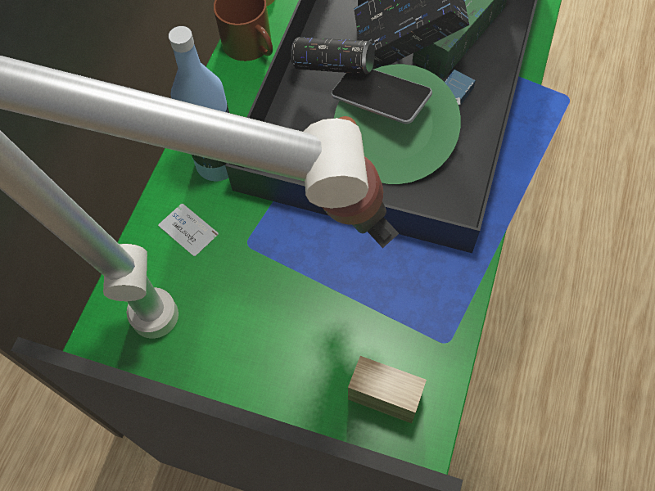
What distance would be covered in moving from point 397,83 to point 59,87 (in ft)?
2.314

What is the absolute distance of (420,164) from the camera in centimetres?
117.3

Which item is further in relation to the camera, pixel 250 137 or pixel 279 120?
pixel 279 120

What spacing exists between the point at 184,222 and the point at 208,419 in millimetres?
351

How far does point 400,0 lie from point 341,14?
19.2 cm

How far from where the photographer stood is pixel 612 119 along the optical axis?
209.4 cm

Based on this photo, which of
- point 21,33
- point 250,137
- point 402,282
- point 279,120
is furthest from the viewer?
point 279,120

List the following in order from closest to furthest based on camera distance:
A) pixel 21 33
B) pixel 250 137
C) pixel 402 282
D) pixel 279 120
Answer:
pixel 250 137, pixel 21 33, pixel 402 282, pixel 279 120

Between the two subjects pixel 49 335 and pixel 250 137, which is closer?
pixel 250 137

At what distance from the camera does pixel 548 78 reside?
2167 mm

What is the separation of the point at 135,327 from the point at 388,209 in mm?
410

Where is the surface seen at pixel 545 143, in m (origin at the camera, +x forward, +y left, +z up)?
(1.205, -0.366, 0.171)

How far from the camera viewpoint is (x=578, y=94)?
2137 millimetres

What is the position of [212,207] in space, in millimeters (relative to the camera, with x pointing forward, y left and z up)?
(1169, 187, 62)

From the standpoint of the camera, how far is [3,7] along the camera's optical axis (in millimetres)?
922

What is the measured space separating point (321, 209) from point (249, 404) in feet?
1.066

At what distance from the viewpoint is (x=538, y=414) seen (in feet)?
5.636

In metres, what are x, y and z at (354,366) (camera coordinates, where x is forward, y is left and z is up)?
(1.043, -0.040, -0.175)

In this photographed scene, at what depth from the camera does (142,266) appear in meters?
0.935

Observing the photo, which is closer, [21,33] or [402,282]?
[21,33]

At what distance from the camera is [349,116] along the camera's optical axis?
1210mm

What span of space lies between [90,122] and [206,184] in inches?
24.09

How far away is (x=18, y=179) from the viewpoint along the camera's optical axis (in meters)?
0.700
